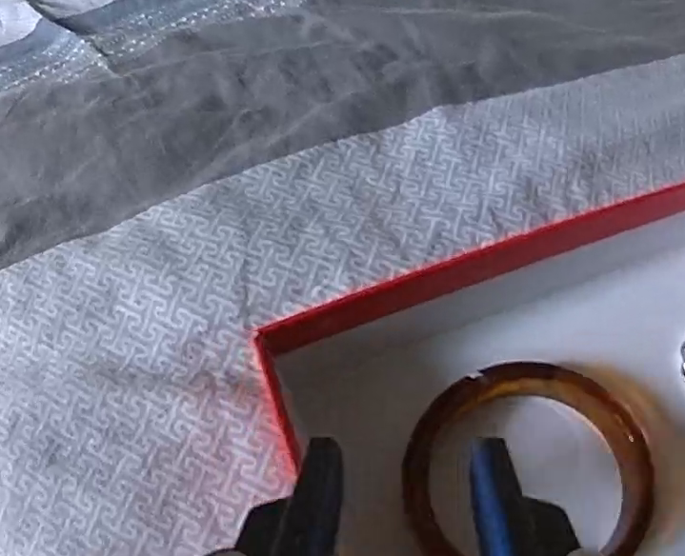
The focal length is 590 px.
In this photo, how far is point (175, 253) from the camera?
214 mm

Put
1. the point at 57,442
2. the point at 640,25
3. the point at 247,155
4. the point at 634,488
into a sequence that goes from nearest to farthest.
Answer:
the point at 634,488 → the point at 57,442 → the point at 247,155 → the point at 640,25

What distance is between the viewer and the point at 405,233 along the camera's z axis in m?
0.213

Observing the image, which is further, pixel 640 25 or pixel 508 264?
pixel 640 25

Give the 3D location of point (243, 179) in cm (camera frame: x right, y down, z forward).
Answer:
(-4.1, -4.0, 23.4)

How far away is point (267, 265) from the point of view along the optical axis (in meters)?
0.208

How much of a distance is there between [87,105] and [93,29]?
105 mm

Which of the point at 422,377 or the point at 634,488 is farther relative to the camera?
the point at 422,377

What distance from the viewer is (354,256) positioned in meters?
0.208

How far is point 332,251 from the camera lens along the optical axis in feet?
0.688

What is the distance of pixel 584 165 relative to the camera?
227 millimetres

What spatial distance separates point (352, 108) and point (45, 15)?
0.295 metres

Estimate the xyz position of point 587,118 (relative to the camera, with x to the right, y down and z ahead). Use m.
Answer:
(0.110, -0.075, 0.245)

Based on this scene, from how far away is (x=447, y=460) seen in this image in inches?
6.58

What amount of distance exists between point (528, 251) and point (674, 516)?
3.80 inches

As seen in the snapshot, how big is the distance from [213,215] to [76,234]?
62mm

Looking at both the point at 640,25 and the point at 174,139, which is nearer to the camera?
the point at 174,139

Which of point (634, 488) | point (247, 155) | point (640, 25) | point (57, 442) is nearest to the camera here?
point (634, 488)

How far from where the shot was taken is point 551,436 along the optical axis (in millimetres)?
168

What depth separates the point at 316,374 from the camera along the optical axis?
7.00 inches

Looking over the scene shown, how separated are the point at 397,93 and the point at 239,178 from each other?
3.34 inches

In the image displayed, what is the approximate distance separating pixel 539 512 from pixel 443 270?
0.087 metres

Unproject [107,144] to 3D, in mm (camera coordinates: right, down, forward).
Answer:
(-114, -64, 261)
